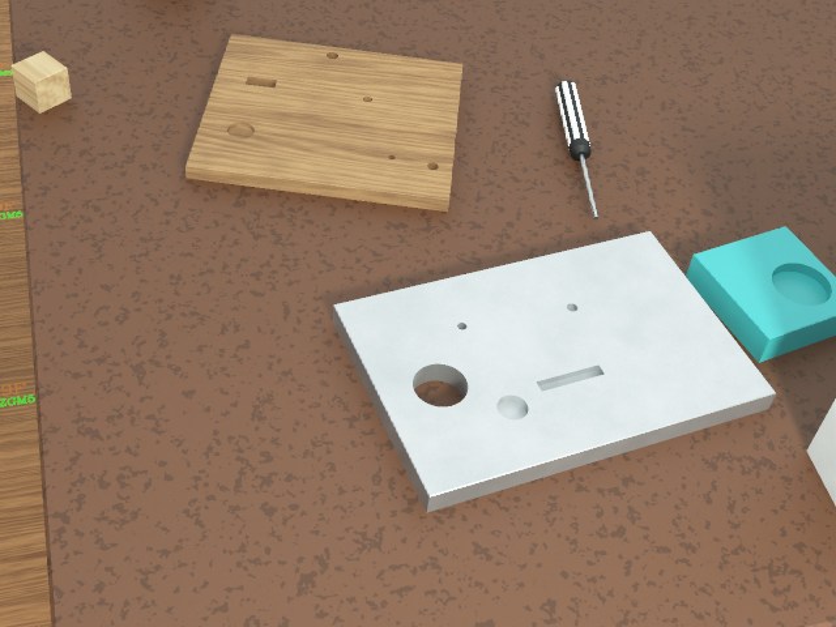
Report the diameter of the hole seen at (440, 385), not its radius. 0.029 meters
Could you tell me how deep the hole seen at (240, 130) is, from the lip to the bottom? 0.003 meters
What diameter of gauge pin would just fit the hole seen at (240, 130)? 0.017 meters
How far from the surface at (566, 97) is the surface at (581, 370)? 0.239 meters
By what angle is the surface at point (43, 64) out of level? 0°
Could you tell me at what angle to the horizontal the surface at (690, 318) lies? 0°
